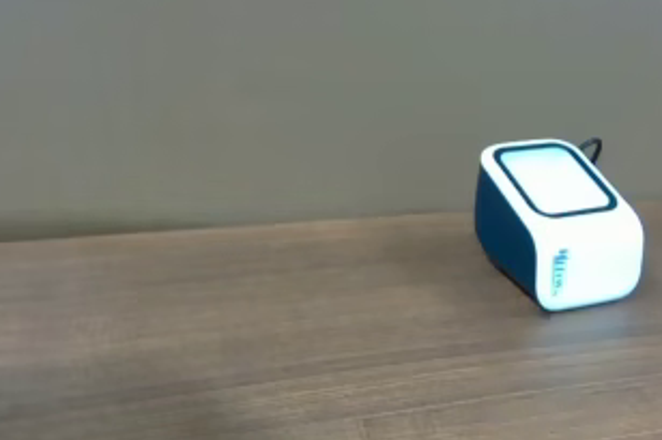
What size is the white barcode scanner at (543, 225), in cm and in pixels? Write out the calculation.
Physical size ≈ 12.2 cm
Endpoints: (476, 225), (641, 225)
Size in pixels = 641 - 476 = 165 px
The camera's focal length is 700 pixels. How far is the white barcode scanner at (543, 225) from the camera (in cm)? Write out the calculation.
Distance from the camera = focal length * physical size / size in pixels = 700 * 12.2 / 165 = 51.8 cm
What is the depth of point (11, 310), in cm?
48.5
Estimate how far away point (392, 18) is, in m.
0.561
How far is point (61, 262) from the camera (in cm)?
54.8
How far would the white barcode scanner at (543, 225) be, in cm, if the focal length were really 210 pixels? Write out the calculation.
Distance from the camera = focal length * physical size / size in pixels = 210 * 12.2 / 165 = 15.5 cm
